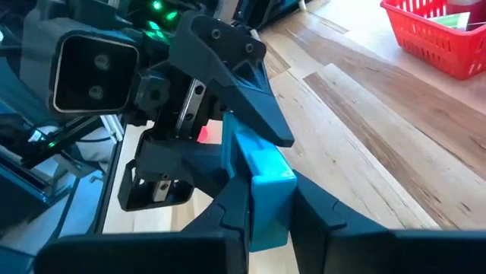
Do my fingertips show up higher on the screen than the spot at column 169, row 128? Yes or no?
No

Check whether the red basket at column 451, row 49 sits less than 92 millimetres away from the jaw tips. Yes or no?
No

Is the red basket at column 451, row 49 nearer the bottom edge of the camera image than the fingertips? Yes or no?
No

